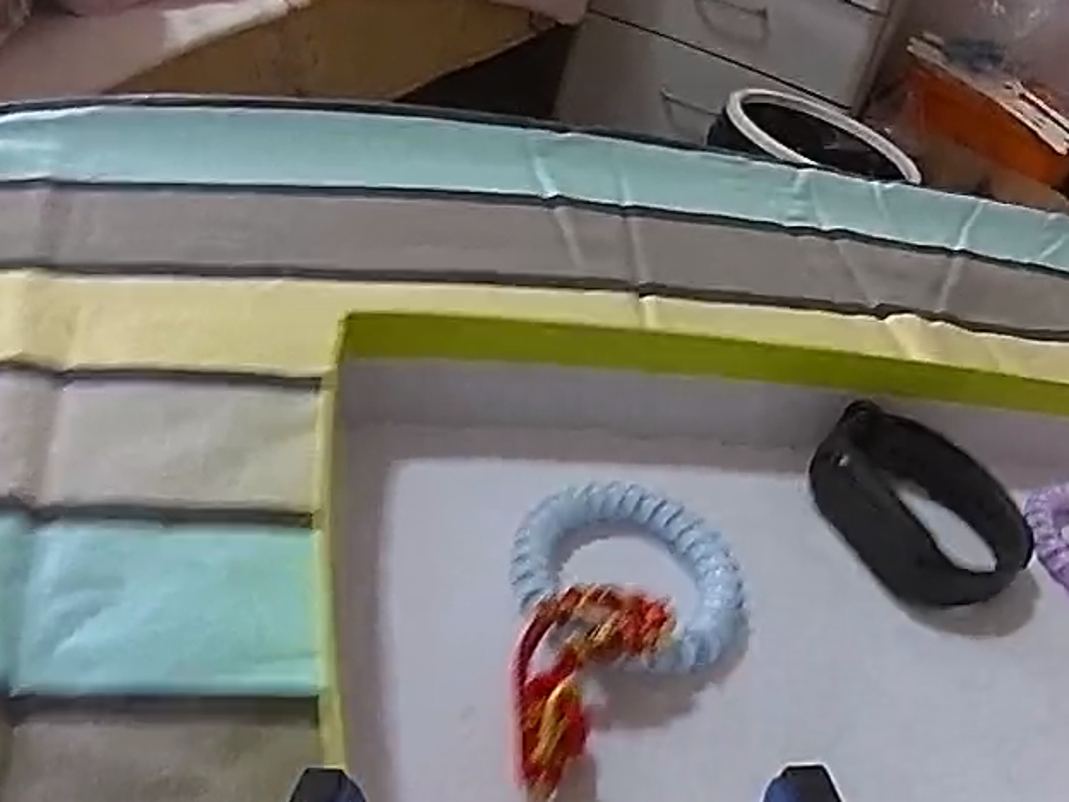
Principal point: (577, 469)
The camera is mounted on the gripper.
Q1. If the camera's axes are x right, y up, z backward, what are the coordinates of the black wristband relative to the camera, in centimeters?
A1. 8.5, 2.1, -28.8

